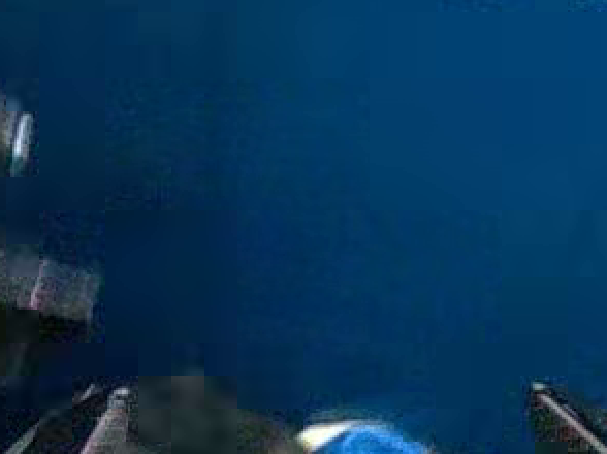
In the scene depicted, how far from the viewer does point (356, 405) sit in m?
0.28

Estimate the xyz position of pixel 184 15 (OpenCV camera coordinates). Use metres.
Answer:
(-0.029, -0.051, 0.207)

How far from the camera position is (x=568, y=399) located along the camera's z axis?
106 mm

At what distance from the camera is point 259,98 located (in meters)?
0.22

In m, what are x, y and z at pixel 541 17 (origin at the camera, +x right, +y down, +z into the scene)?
(0.053, -0.047, 0.199)

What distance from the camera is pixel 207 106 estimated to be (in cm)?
22.2

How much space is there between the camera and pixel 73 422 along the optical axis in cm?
9.3

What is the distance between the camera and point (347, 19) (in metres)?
0.21

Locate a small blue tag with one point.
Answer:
[362,452]

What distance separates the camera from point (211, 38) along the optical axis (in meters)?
0.21

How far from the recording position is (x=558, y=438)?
0.10 metres
